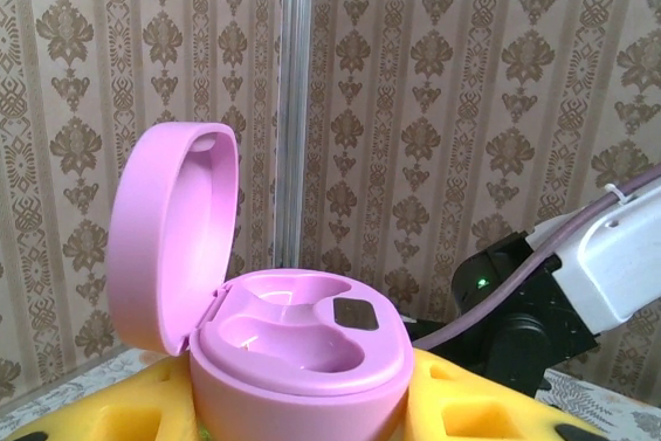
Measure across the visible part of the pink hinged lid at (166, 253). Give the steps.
Physical size ≈ 3.7 cm
Opposite edges: (149, 349), (191, 123)
Apparent size = √((191 - 149)² + (349 - 123)²) = 230 px
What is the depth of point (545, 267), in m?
0.259
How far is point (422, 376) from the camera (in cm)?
7.6
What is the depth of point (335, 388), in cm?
6.5
